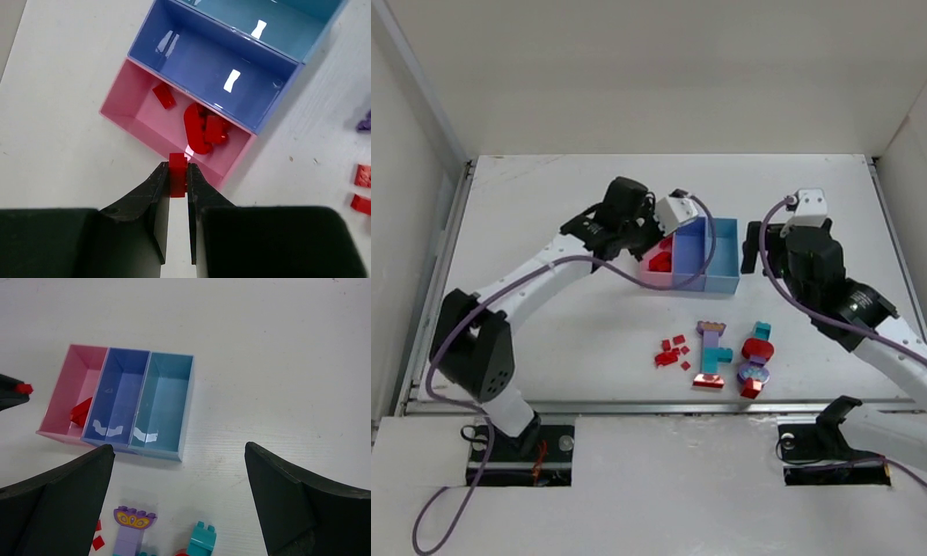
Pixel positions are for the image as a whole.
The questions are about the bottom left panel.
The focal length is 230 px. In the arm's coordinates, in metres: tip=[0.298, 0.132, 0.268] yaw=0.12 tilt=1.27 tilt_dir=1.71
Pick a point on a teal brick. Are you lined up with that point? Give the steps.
Teal brick: at (202, 541)
Spot straight below the gripper: (195, 487)
Error right in the image ≈ 0.008 m
Error up in the image ≈ -0.075 m
Image right, in the arm's axes = (cos(yaw), sin(yaw)) = (cos(0.12), sin(0.12)) = (0.993, 0.120)
Image up, in the arm's axes = (-sin(yaw), cos(yaw)) = (-0.120, 0.993)
Move = error right * image right + error up * image up = 0.008 * (0.993, 0.120) + (-0.075) * (-0.120, 0.993) = (0.017, -0.074) m
Target = tip + move = (0.298, 0.132) + (0.017, -0.074) = (0.315, 0.058) m
Distance to move = sqrt(0.017^2 + (-0.074)^2) = 0.076 m
Lined up (within 0.02 m)? 0.076 >= 0.02, so no
